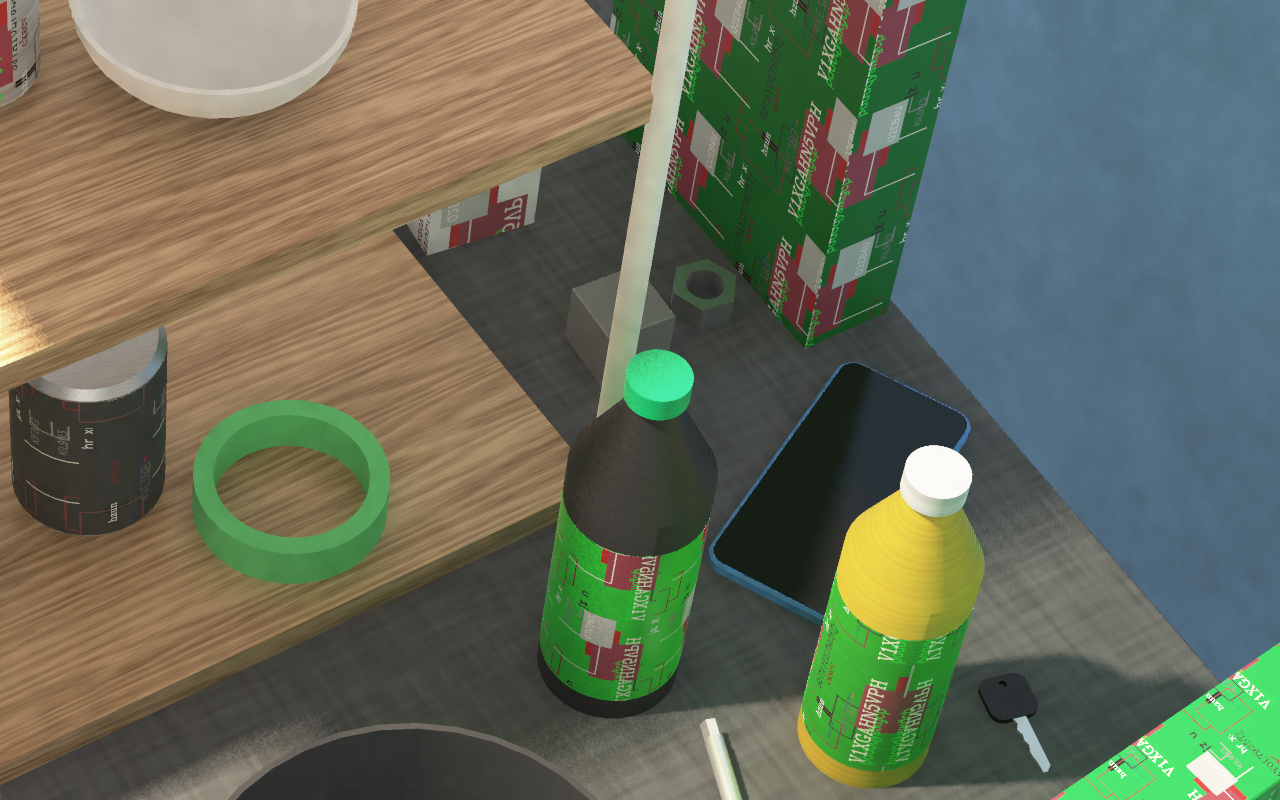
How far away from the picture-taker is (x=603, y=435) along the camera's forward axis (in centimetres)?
156.1

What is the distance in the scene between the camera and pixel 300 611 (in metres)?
1.678

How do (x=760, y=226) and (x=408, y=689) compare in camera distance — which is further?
(x=760, y=226)

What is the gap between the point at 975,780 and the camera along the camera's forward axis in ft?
5.511

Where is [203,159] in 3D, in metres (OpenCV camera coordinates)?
(-0.185, -0.102, 1.479)

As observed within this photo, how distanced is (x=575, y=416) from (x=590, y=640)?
193 millimetres

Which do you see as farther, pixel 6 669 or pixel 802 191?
pixel 802 191

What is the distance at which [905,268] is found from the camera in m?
2.325

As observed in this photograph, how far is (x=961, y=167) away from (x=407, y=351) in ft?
1.810

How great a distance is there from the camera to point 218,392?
5.769ft

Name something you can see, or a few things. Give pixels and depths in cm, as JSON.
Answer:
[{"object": "phone", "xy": [828, 485], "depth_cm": 177.6}, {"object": "nut", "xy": [708, 283], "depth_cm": 185.7}]

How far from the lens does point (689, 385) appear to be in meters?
1.534

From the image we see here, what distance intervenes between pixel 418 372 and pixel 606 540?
0.788 feet

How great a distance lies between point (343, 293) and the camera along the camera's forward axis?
71.27 inches

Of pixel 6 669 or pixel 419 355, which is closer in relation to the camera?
pixel 6 669

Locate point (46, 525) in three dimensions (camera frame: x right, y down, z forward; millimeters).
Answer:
(-286, 61, 1687)

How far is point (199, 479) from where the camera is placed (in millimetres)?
1691

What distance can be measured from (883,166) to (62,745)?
0.498 metres
